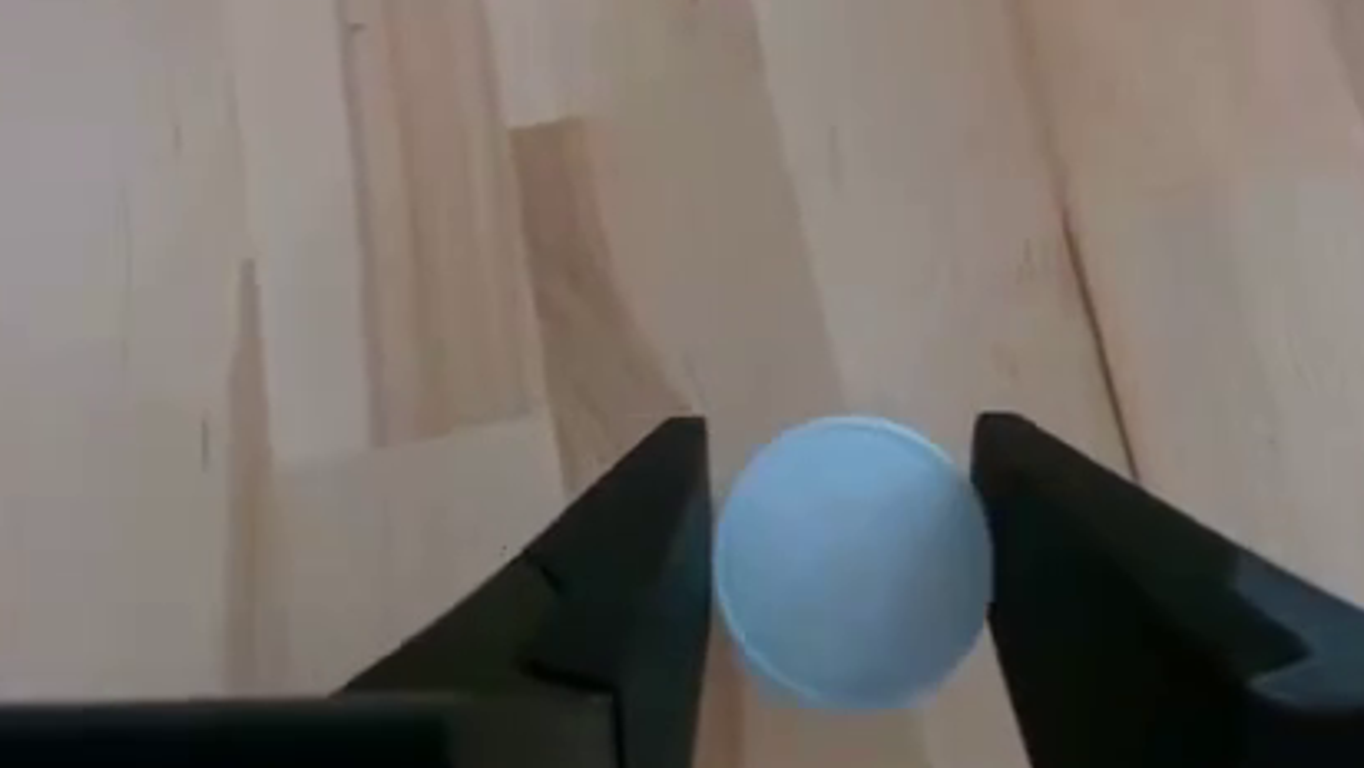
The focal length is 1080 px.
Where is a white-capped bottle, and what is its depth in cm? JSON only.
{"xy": [849, 561], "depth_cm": 10.2}
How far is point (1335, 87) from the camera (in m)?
0.172
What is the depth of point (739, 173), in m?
0.176
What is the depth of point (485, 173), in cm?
18.0
